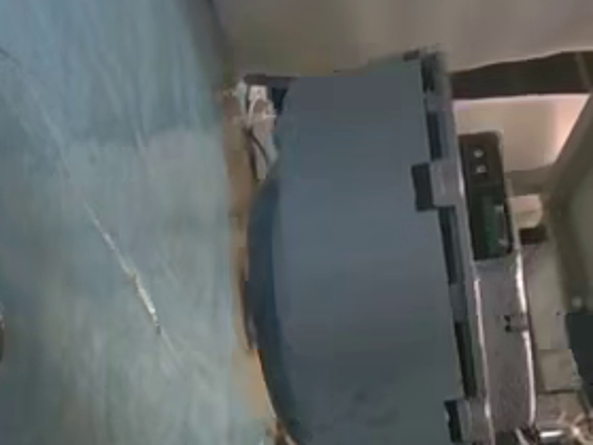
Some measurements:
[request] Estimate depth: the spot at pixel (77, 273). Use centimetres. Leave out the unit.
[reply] 22.9
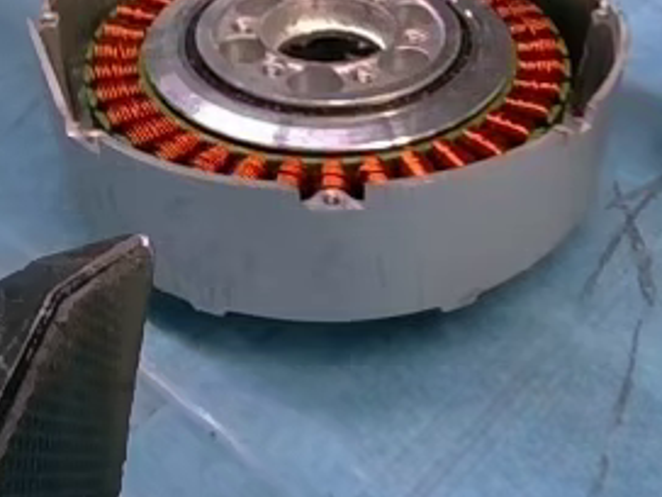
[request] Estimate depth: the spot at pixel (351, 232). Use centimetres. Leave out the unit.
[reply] 12.5
